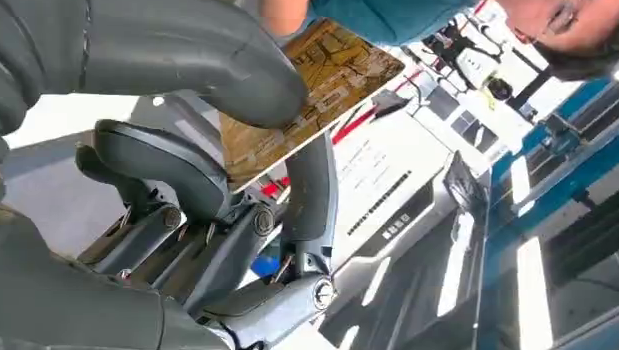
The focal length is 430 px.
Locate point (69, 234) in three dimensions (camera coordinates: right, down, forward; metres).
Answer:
(-1.491, 0.370, 2.621)

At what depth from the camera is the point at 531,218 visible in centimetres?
397.2

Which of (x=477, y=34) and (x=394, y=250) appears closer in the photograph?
(x=477, y=34)

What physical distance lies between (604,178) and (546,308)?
5.183 ft

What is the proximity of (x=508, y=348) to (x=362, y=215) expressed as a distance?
3.365 metres

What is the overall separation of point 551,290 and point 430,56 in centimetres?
254.8

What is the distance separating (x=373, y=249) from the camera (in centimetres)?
579.2

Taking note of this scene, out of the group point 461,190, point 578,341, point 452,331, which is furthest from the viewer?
point 461,190

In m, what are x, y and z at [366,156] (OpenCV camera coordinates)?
(0.786, -0.250, 6.057)

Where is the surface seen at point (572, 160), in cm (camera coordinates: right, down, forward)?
(229.0, -12.3, 380.8)

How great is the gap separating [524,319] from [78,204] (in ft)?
9.260

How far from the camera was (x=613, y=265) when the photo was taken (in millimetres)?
2887

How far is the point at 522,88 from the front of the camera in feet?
18.181

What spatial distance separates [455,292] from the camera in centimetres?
388.7

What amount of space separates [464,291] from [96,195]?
3.049 meters

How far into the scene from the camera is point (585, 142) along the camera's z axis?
150.30 inches

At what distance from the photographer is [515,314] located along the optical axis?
2.998 metres

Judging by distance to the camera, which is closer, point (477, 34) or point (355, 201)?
point (477, 34)

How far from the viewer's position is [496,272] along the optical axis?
138.44 inches

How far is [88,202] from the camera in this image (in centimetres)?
258.0

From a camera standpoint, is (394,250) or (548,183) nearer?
(548,183)

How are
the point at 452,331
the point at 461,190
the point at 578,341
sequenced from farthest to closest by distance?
1. the point at 461,190
2. the point at 452,331
3. the point at 578,341

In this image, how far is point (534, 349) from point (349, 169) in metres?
3.873
